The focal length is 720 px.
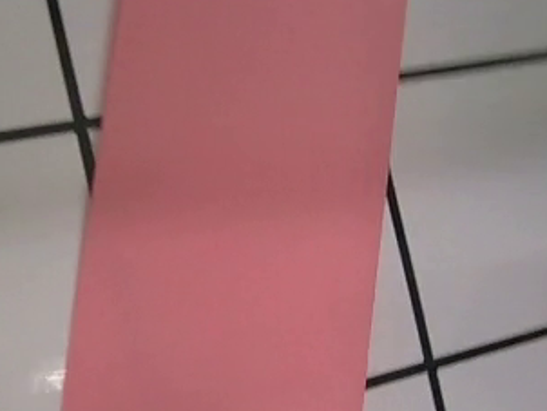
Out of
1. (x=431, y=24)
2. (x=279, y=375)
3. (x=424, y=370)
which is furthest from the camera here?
(x=431, y=24)

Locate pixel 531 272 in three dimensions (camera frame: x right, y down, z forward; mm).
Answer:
(93, 25, 271)

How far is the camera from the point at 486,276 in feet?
0.864

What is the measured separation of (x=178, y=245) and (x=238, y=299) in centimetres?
2.6

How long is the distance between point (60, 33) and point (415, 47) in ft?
0.407

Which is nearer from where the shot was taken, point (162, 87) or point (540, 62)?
point (162, 87)

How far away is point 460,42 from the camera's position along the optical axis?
0.907 feet

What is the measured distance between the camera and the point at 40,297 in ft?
0.667

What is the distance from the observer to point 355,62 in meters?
0.258

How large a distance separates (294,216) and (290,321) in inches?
1.36

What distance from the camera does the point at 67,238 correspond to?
0.688 feet

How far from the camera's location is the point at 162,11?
234 mm

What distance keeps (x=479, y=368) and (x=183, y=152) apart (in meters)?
0.127

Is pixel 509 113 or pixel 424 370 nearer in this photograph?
pixel 424 370

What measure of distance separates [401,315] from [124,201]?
101 millimetres

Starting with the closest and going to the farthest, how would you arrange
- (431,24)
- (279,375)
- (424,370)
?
(279,375)
(424,370)
(431,24)

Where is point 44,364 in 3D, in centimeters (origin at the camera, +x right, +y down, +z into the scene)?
(-6.7, 4.6, 20.0)

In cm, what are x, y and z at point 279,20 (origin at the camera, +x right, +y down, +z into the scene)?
(0.1, -6.1, 25.0)

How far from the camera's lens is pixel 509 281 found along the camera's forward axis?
267 millimetres

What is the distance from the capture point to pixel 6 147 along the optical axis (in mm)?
208

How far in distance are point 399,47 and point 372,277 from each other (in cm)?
8.2

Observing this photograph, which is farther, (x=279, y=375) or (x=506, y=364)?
(x=506, y=364)

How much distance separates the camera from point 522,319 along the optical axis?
0.872 ft
